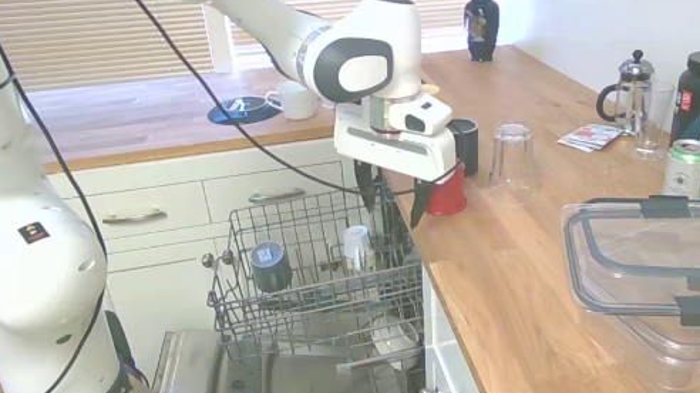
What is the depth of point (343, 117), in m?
0.845
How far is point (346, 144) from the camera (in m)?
0.863
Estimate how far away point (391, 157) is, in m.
0.822
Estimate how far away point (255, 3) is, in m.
0.712
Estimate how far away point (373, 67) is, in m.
0.701
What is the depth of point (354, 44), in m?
0.684
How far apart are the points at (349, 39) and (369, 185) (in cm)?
28.1
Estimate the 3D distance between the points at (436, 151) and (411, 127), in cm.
4.7
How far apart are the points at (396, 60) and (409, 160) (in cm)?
15.3
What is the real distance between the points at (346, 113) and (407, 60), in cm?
14.8
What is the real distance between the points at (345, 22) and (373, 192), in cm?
30.7
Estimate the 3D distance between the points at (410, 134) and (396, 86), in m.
0.071
